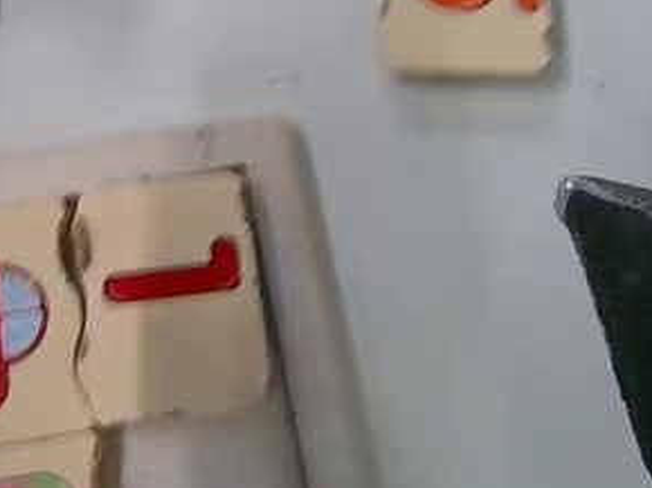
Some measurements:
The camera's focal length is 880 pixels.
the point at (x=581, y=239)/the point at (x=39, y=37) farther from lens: point at (x=39, y=37)
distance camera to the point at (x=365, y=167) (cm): 14.0
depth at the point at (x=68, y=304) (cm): 12.8
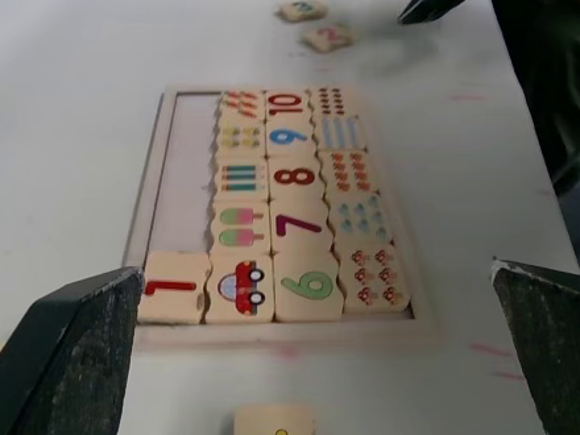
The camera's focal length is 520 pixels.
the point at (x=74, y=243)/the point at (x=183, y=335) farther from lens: point at (x=74, y=243)
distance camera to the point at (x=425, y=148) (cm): 30.2
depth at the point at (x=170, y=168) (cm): 27.5
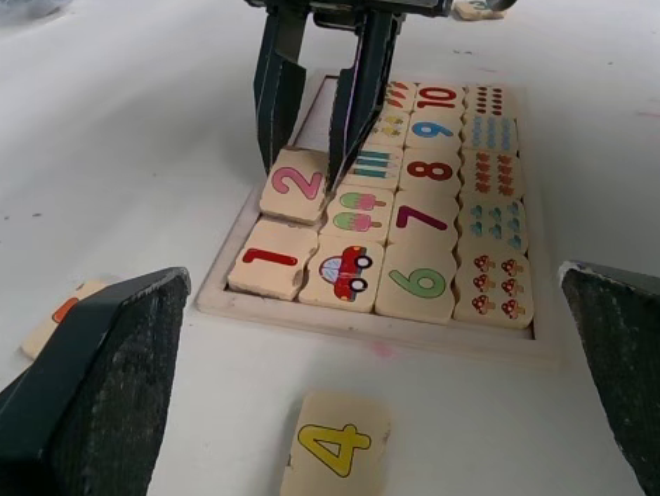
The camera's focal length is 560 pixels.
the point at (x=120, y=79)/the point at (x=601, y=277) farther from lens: point at (x=120, y=79)
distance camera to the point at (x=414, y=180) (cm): 25.3
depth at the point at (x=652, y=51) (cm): 36.9
